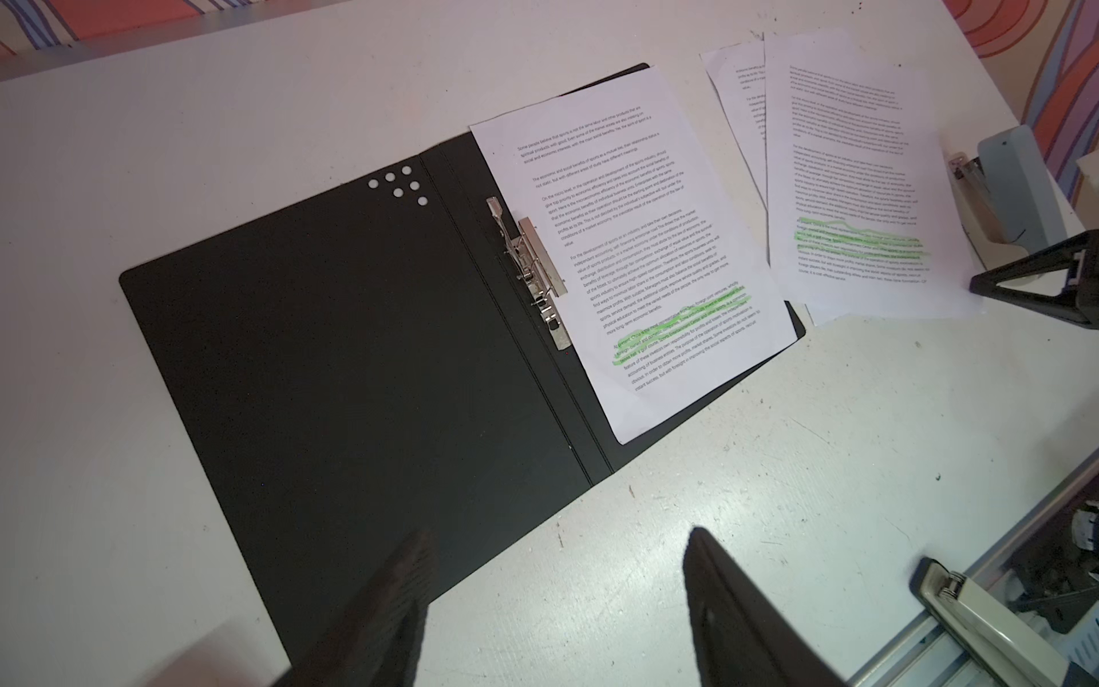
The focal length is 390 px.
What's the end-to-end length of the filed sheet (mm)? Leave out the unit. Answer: 300
